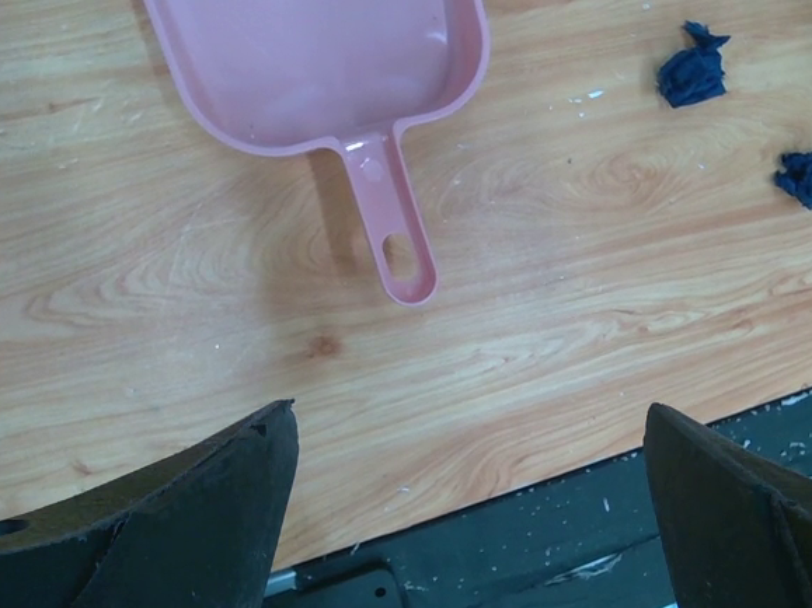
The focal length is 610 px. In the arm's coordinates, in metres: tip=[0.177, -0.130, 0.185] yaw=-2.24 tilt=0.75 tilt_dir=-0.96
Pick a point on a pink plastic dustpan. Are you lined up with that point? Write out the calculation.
Pink plastic dustpan: at (305, 76)
Where the gripper would land if lowered vertically: (381, 315)
Offset right in the image ~ -0.036 m
Offset up in the image ~ 0.116 m
Image right, in the arm's axes = (cos(yaw), sin(yaw)) = (cos(-2.24), sin(-2.24)) = (-0.620, -0.784)
Image up, in the arm's axes = (-sin(yaw), cos(yaw)) = (0.784, -0.620)
Move = offset right * image right + offset up * image up = -0.036 * (-0.620, -0.784) + 0.116 * (0.784, -0.620) = (0.113, -0.044) m
New position = tip + move = (0.177, -0.130) + (0.113, -0.044) = (0.290, -0.174) m
Distance to move = sqrt(0.113**2 + (-0.044)**2) = 0.121 m
Lined up (within 0.02 m)? 0.121 >= 0.02, so no
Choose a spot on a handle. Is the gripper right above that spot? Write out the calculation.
Handle: at (370, 154)
Where the gripper would land if lowered vertically: (381, 315)
Offset right in the image ~ -0.007 m
Offset up in the image ~ 0.078 m
Image right, in the arm's axes = (cos(yaw), sin(yaw)) = (cos(-2.24), sin(-2.24)) = (-0.620, -0.784)
Image up, in the arm's axes = (-sin(yaw), cos(yaw)) = (0.784, -0.620)
Move = offset right * image right + offset up * image up = -0.007 * (-0.620, -0.784) + 0.078 * (0.784, -0.620) = (0.065, -0.043) m
New position = tip + move = (0.177, -0.130) + (0.065, -0.043) = (0.242, -0.173) m
Distance to move = sqrt(0.065**2 + (-0.043)**2) = 0.078 m
Lined up (within 0.02 m)? 0.078 >= 0.02, so no
